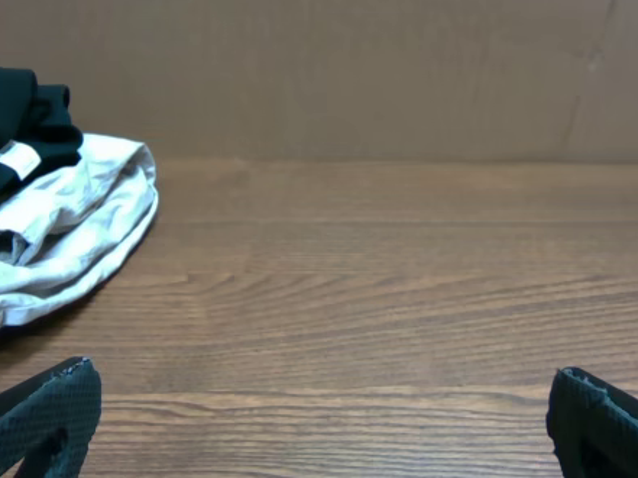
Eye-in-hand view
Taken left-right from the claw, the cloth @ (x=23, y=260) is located 0.203 m left.
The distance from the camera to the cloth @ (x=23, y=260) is 0.312 m.
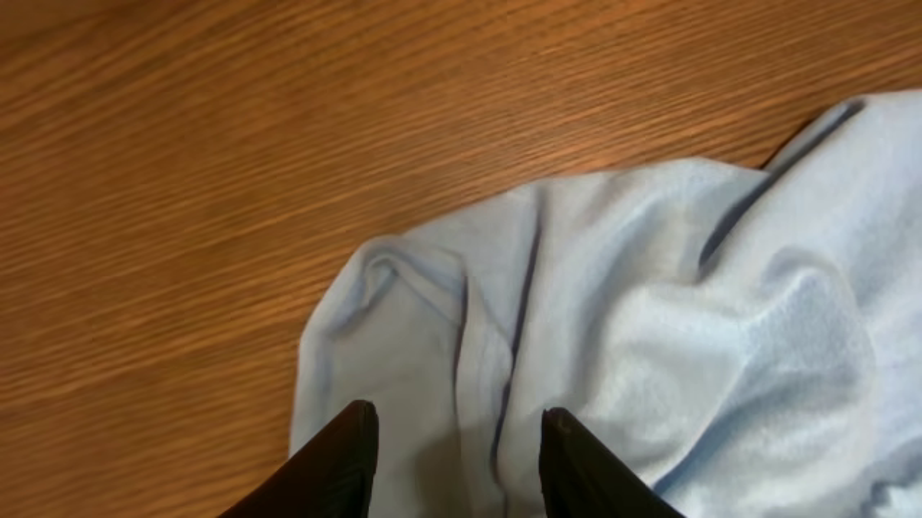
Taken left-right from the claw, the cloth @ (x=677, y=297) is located 0.085 m right.
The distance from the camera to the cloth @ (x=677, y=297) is 0.184 m.
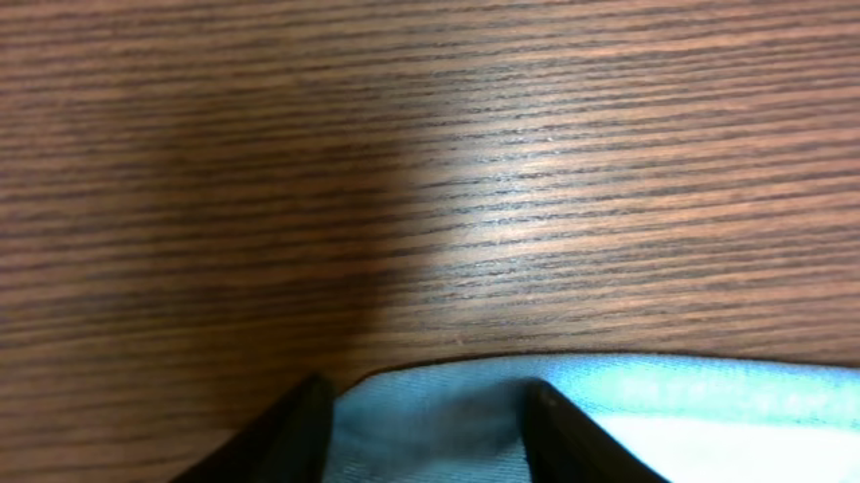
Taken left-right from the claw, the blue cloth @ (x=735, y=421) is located 0.075 m right.
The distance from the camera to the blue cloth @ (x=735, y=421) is 0.105 m.
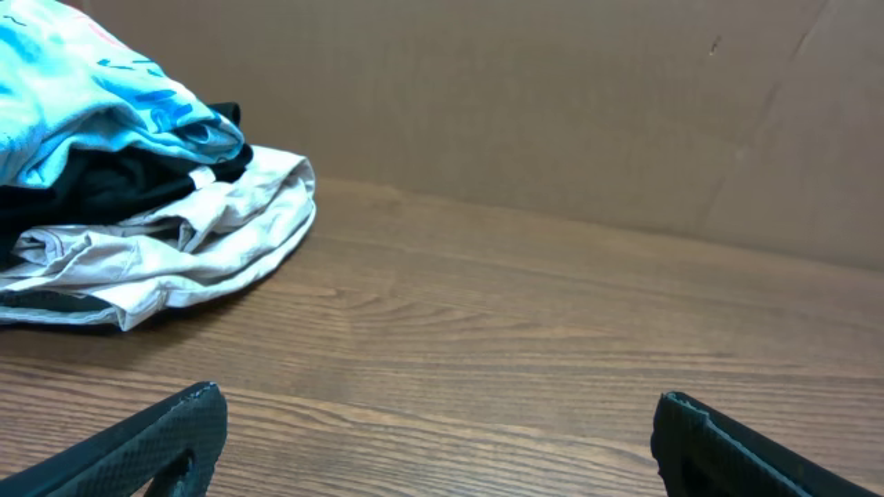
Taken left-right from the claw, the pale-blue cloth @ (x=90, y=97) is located 0.212 m left.
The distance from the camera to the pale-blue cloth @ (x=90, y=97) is 0.267 m.
